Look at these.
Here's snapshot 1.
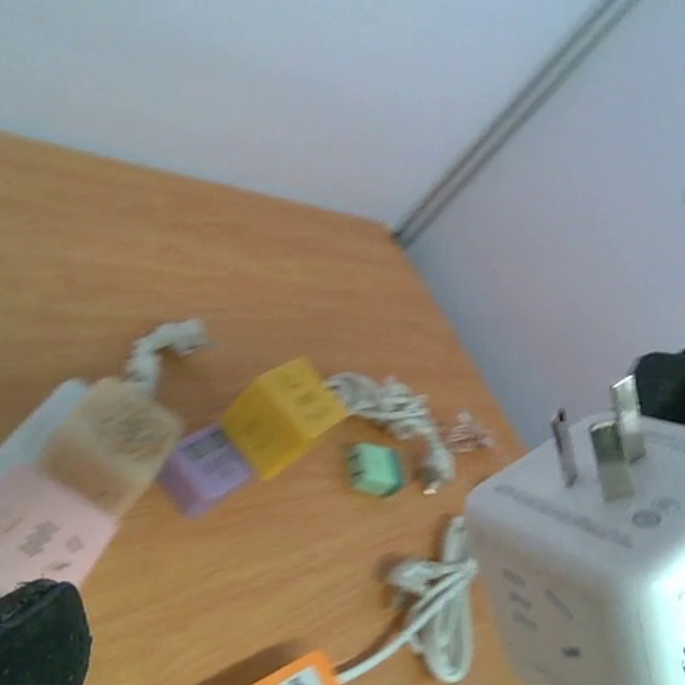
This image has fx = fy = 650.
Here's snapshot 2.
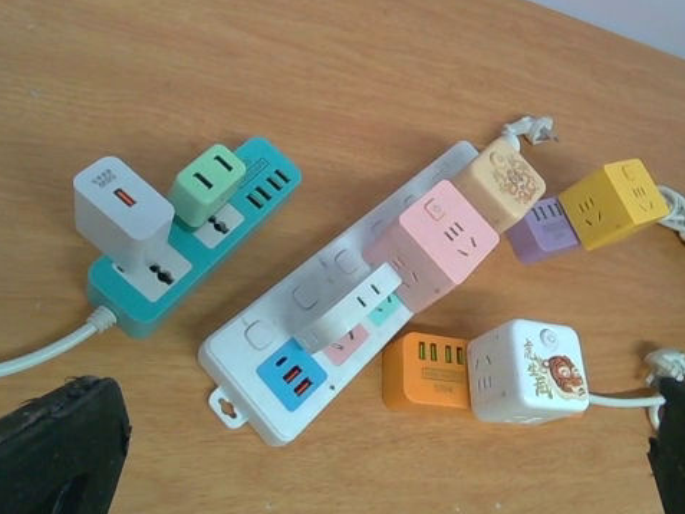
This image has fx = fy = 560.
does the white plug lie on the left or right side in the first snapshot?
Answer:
Right
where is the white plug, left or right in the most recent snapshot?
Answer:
Left
